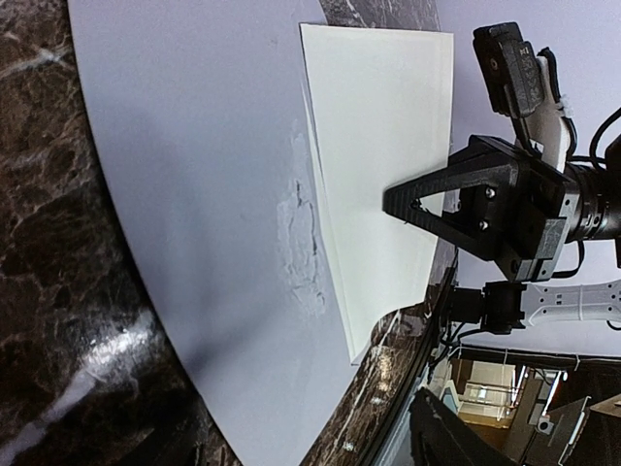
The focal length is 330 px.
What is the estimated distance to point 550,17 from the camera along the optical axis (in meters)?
0.46

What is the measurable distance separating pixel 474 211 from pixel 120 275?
7.55 inches

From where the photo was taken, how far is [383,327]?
0.25m

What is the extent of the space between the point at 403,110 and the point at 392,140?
0.059 feet

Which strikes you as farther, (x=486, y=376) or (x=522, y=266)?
(x=486, y=376)

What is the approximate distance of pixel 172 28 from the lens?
76mm

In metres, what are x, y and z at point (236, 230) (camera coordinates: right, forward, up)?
(-0.021, 0.105, 0.001)

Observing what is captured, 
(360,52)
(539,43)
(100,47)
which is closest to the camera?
(100,47)

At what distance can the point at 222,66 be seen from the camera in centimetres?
9.4

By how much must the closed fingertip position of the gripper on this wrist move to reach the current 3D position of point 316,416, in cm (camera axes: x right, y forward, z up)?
(0.5, 6.9, -4.4)

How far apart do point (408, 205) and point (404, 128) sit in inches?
1.77

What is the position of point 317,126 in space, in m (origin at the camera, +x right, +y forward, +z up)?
(0.007, 0.144, 0.048)

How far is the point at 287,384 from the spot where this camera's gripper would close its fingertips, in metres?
0.04

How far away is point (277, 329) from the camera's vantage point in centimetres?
12.7

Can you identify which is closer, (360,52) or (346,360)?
(360,52)

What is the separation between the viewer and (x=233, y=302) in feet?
0.35

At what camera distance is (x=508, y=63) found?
5.32 inches

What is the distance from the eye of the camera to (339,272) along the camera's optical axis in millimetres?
170

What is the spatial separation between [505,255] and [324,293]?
0.379 ft

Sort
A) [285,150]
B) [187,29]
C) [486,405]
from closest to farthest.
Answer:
[187,29], [285,150], [486,405]

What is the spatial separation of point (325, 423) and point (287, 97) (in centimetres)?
17.2

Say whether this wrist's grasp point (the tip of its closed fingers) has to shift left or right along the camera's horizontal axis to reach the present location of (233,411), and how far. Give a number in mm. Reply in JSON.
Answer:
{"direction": "left", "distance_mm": 27}

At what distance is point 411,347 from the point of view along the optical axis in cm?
35.1

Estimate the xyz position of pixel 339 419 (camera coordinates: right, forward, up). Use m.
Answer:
(0.024, 0.191, -0.119)

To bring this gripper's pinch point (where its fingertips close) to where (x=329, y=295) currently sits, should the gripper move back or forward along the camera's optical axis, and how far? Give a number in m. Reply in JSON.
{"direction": "forward", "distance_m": 0.069}

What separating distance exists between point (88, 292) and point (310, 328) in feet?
0.34

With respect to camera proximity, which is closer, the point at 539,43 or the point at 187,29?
the point at 187,29
